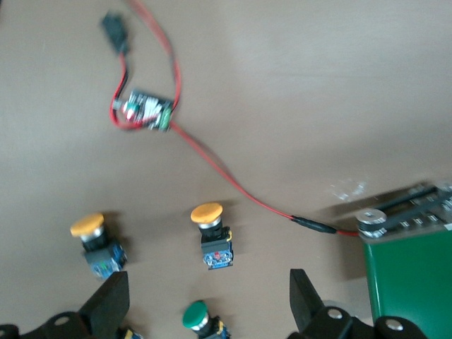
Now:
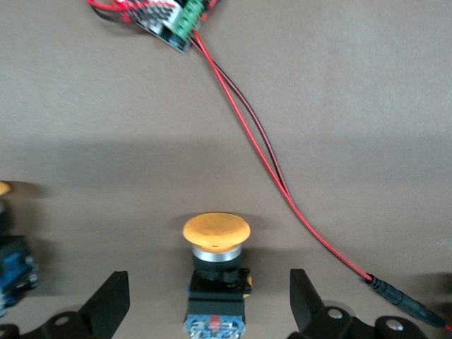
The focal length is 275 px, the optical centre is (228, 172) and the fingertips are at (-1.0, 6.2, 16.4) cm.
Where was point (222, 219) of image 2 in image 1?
[207, 207]
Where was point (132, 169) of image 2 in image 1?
[157, 192]
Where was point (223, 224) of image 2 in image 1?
[208, 209]
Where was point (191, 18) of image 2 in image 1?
[166, 117]
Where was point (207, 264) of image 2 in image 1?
[205, 229]
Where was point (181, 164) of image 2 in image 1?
[181, 185]
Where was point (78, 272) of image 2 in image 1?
[146, 248]
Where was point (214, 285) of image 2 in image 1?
[211, 238]
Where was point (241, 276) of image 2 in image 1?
[225, 231]
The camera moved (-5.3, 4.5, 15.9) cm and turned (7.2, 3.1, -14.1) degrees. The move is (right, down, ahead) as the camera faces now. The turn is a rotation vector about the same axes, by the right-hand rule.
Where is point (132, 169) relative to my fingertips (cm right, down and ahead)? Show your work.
In image 1: (157, 192)
Lens distortion: small
With the camera's turn undone = (157, 192) rotated by (-7.2, -3.1, 14.1) degrees = (133, 207)
Shift in y = 207 - 169 = 38 px
Pixels from centre = 207 - 172 = 35 px
Depth = (focal length * move down - pixels from centre * move ahead) / shift = (275 * 4.5 - 35 * 15.9) / 38 = (1237.5 - 556.5) / 38 = 681 / 38 = 17.9 cm
Right of the camera = (x - centre x) * depth / focal length = (132 - 228) * 17.9 / 275 = -6.2 cm
Down from the camera = (y - centre y) * depth / focal length = (169 - 172) * 17.9 / 275 = -0.2 cm
From the fingertips = (right, down, depth) - fingertips = (-6.2, -0.2, 17.9) - (-1.0, 6.2, 16.4) = (-5.2, -6.4, 1.5) cm
Is that point where the fingertips would close? no
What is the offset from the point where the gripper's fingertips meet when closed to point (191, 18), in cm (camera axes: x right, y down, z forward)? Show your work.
In image 1: (166, 117)
Lens distortion: small
With the camera's turn undone = (166, 117) rotated by (-7.2, -3.1, 14.1) degrees = (163, 136)
Shift in y = 136 - 18 = 118 px
Pixels from centre = 136 - 172 = -36 px
Depth = (focal length * move down - pixels from centre * move ahead) / shift = (275 * 4.5 - (-36) * 15.9) / 118 = (1237.5 - (-572.4)) / 118 = 1809.9 / 118 = 15.3 cm
Right of the camera = (x - centre x) * depth / focal length = (191 - 228) * 15.3 / 275 = -2.1 cm
Down from the camera = (y - centre y) * depth / focal length = (18 - 172) * 15.3 / 275 = -8.6 cm
From the fingertips = (right, down, depth) - fingertips = (-2.1, -8.6, 15.3) - (-1.0, 6.2, 16.4) = (-1.1, -14.8, -1.1) cm
Is that point where the fingertips would close? no
